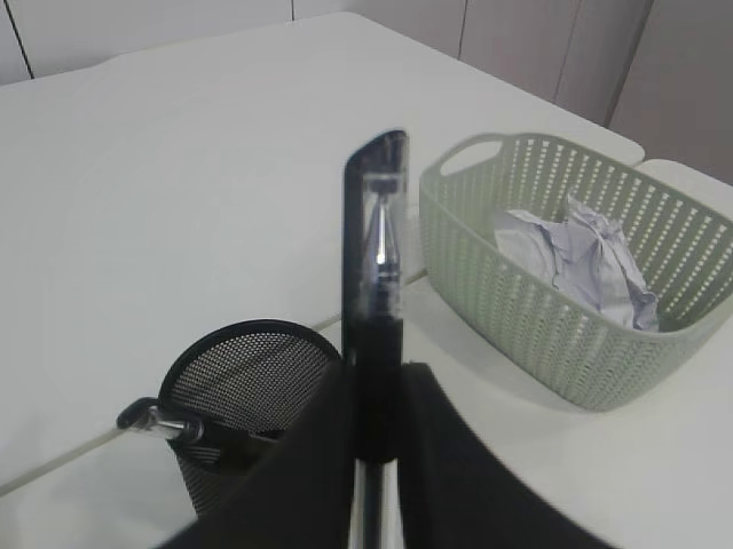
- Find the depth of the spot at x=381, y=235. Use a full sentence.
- The spot at x=381, y=235 sits 0.106 meters from the camera.
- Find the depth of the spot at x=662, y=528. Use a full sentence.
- The spot at x=662, y=528 sits 0.313 meters from the camera.
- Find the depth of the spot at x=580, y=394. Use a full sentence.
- The spot at x=580, y=394 sits 0.362 meters from the camera.
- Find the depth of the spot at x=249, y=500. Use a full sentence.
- The spot at x=249, y=500 sits 0.071 meters from the camera.
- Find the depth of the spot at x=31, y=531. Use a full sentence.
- The spot at x=31, y=531 sits 0.300 meters from the camera.
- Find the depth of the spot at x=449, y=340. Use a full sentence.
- The spot at x=449, y=340 sits 0.415 meters from the camera.
